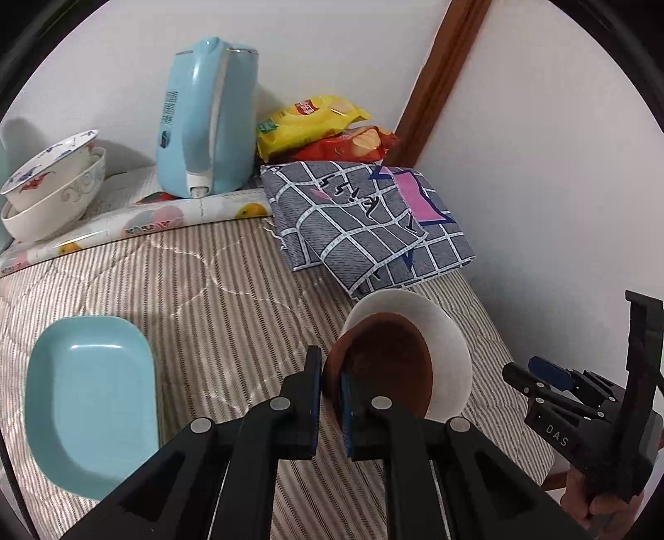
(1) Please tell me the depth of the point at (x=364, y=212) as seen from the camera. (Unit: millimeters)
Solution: 295 mm from the camera.
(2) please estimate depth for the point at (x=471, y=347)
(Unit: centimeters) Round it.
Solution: Its depth is about 28 cm.
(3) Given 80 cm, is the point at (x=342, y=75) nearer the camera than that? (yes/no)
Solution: yes
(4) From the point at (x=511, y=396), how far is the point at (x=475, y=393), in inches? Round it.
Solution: Around 3 in, point to point.
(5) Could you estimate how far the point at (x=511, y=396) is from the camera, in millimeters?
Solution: The depth is 250 mm.
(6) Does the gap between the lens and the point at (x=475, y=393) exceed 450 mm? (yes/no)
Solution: no
